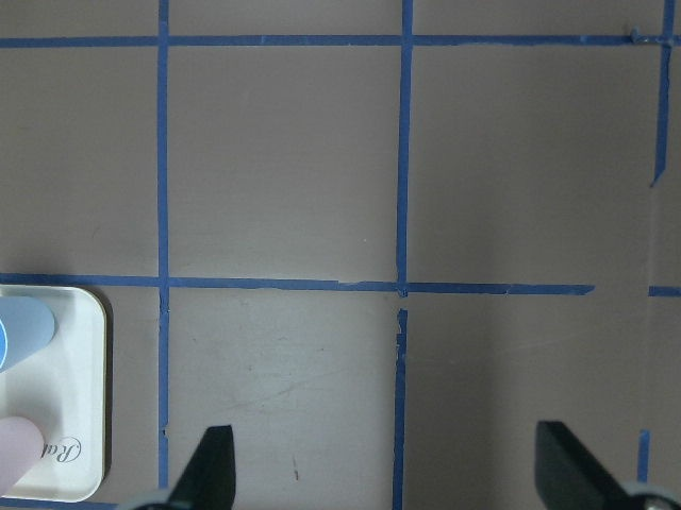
Operator: how far apart pixel [484, 250] and pixel [365, 169]
A: 55.8 cm
B: 28.0 cm
C: 14.1 cm
Robot: C
Operator: how far apart pixel [352, 24] and pixel [442, 478]
A: 69.2 cm
B: 45.8 cm
C: 30.3 cm
Robot: B
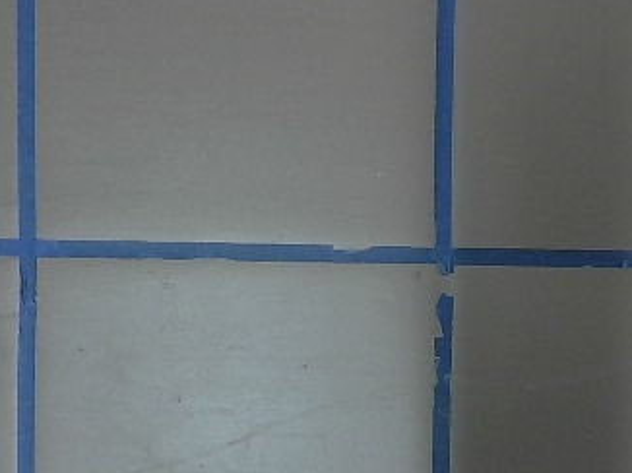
Operator: how far apart pixel [272, 210] and pixel [623, 171]
A: 20.0 cm
B: 36.6 cm
C: 67.0 cm
Robot: A
Operator: how far apart pixel [115, 28] and pixel [0, 20]
A: 6.6 cm
B: 3.9 cm
C: 2.2 cm
Robot: A
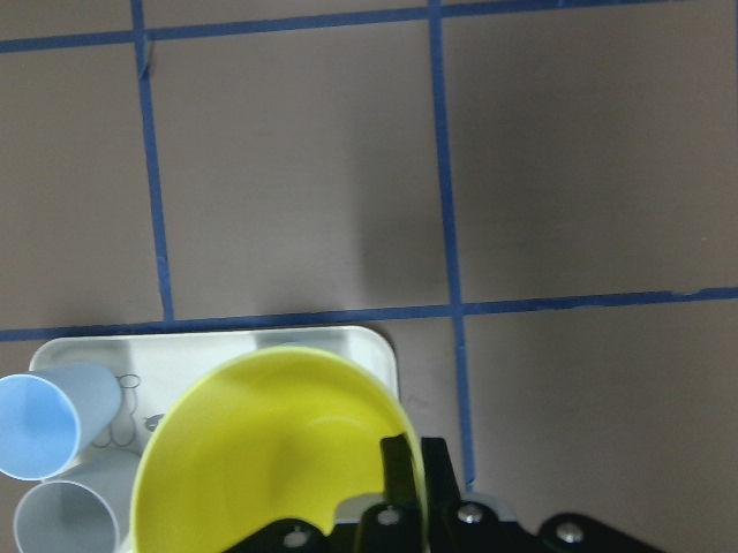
Operator: how far apart pixel [532, 474] and pixel [23, 307]
A: 43.2 cm
B: 114.4 cm
C: 70.3 cm
D: 26.5 cm
Robot: A
Operator: how far apart pixel [625, 528] and pixel [715, 524]
A: 7.7 cm
B: 42.2 cm
C: 23.9 cm
D: 13.6 cm
Robot: A
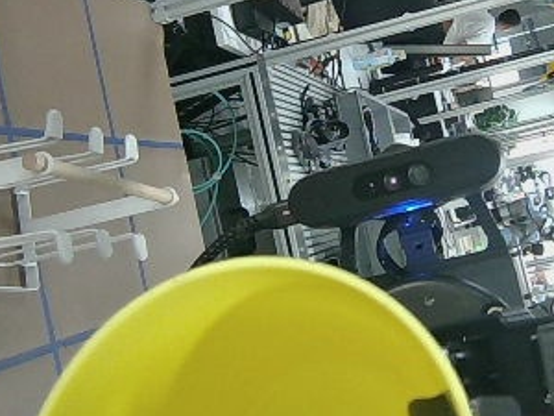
Operator: how far apart pixel [218, 409] and pixel [167, 17]
A: 125.1 cm
B: 263.8 cm
Robot: A
Operator: how far apart pixel [477, 141] and pixel [383, 267]
A: 6.5 cm
B: 28.2 cm
C: 13.5 cm
Robot: A
